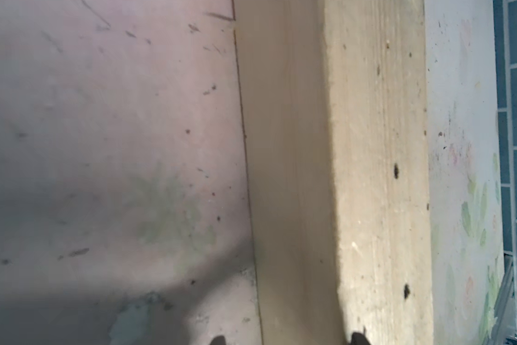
What's the camera depth reading for the wooden block seen at (x=330, y=16), in mm? Return JSON.
=> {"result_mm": 91}
Move the jaws to point at the wooden block seen at (x=330, y=16): how far each way, in mm? Return JSON. Count left and down as positive.
=> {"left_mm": -12, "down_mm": -83}
